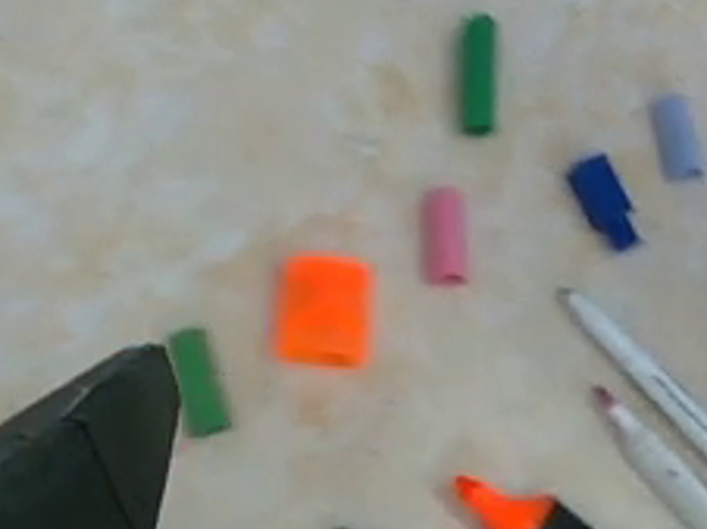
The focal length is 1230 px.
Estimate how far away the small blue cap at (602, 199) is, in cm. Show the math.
True size: about 3.4 cm
Edges: (582, 159), (627, 249)
Apparent size = sqrt((627 - 582)^2 + (249 - 159)^2) = 101 px
Distance = focal length * true size / apparent size = 1230 * 3.4 / 101 = 41.4 cm
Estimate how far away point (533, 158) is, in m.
0.418
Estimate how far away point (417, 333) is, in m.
0.383
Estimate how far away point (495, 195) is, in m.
0.409
